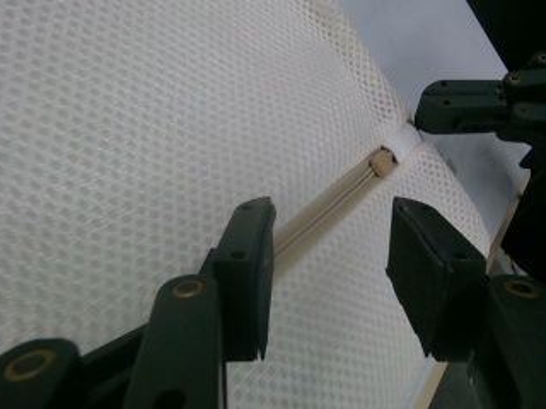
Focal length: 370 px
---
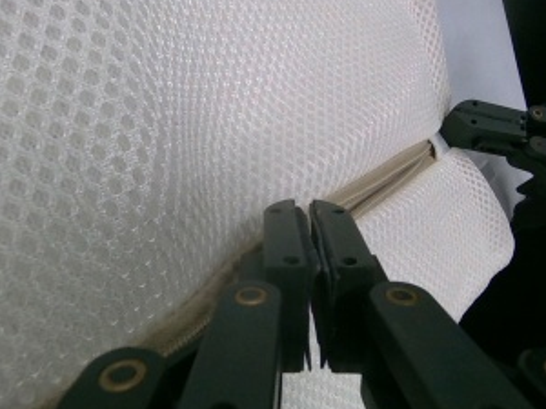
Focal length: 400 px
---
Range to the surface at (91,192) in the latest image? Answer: About 8.0 cm.
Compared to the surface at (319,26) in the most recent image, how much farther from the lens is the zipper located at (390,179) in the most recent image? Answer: About 2.6 cm.
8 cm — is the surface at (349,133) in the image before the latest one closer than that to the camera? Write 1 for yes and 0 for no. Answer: 0
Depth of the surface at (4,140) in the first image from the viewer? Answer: About 11.1 cm.
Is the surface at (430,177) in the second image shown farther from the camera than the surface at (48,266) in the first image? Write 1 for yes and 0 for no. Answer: 1
